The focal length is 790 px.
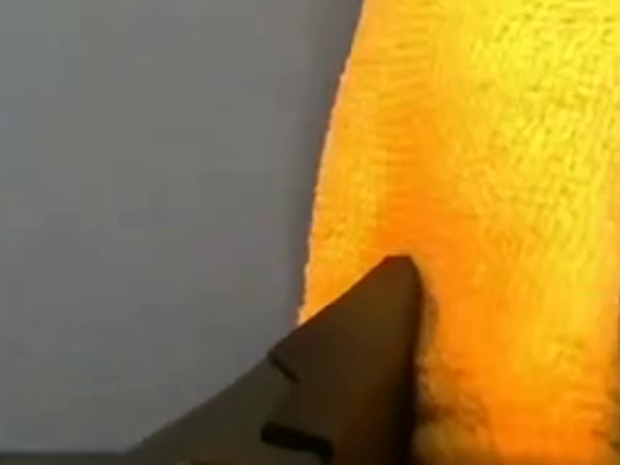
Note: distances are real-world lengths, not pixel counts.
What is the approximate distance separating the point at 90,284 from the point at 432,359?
1.97 inches

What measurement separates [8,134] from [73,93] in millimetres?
11

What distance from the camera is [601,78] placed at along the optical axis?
0.093 meters

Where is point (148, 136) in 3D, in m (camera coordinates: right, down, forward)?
(-0.023, -0.014, 0.122)

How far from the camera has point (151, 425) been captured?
0.365 feet

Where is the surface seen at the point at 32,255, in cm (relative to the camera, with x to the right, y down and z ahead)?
(-3.7, 0.3, 11.5)

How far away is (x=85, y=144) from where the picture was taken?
120 millimetres

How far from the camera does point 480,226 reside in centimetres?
9.2

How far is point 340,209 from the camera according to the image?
0.105m

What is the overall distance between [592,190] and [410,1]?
36mm

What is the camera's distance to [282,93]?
12.6 centimetres

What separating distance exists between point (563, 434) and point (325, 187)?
4.5cm

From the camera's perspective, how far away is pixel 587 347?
0.279 feet

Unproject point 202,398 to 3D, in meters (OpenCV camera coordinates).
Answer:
(-0.014, 0.022, 0.113)

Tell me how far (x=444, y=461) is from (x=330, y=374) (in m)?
0.023

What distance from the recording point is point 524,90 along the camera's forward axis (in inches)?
3.70

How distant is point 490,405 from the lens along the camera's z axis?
86 mm
